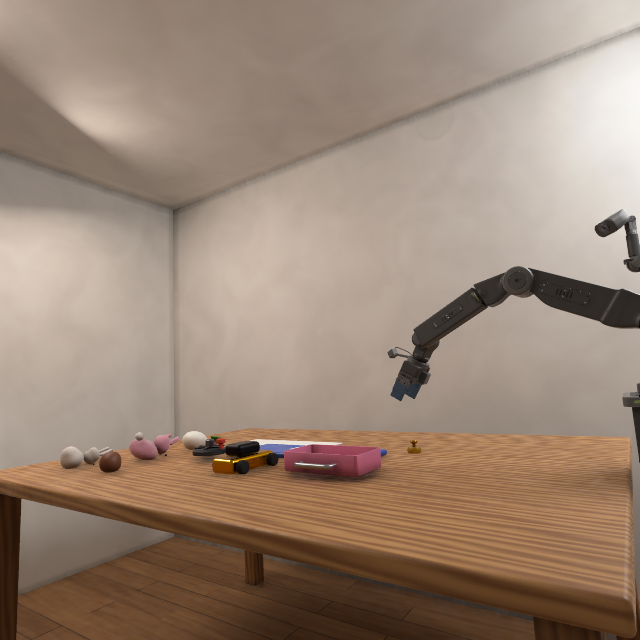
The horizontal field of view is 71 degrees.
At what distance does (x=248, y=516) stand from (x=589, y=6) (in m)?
2.017

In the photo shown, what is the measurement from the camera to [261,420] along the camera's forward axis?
264.1 cm

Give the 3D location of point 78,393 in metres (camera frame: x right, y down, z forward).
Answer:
(-1.382, 0.421, 2.571)

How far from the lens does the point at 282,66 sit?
6.059 feet

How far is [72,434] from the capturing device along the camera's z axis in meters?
2.517

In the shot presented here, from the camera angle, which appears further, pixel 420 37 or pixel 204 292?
pixel 204 292

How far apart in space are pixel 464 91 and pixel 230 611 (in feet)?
8.374

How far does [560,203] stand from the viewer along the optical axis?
6.016 ft

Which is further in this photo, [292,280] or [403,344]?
[292,280]

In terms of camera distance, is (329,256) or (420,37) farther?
(329,256)

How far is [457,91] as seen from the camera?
2.069 metres

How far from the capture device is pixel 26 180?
2.474m

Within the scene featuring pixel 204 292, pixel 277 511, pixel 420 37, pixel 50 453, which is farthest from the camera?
pixel 204 292

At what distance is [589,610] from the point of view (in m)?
0.471

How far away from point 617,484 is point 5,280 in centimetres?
270.2

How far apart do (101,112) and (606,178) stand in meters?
2.199

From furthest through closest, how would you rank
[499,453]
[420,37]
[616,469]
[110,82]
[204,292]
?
[204,292], [110,82], [420,37], [499,453], [616,469]

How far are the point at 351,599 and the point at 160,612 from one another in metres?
0.843

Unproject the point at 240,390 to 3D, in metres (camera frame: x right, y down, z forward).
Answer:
(-0.488, 0.432, 2.756)

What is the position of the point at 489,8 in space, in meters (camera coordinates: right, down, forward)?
(0.606, -1.113, 1.605)

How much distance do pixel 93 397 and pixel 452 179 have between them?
7.577ft

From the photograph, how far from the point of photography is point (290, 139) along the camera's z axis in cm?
240.6

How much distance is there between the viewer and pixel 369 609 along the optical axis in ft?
6.267
